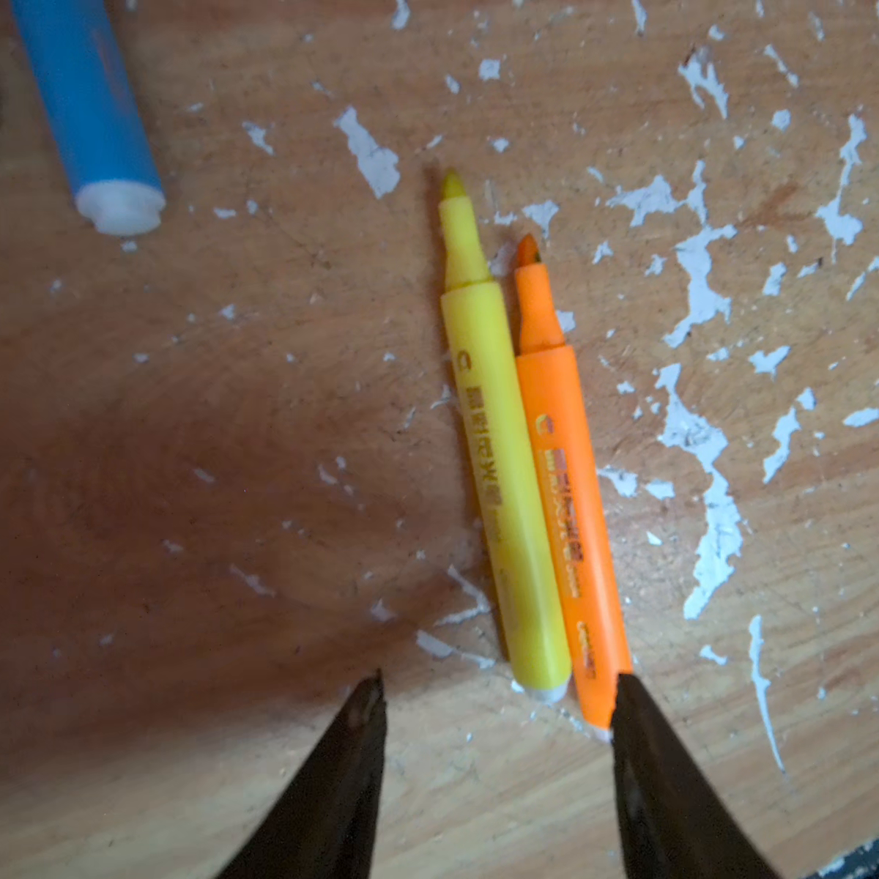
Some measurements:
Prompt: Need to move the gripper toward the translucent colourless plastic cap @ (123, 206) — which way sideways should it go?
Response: Left.

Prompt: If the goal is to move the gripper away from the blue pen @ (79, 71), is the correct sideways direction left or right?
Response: Right.

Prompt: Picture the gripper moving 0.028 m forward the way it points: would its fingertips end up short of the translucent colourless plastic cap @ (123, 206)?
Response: Yes.

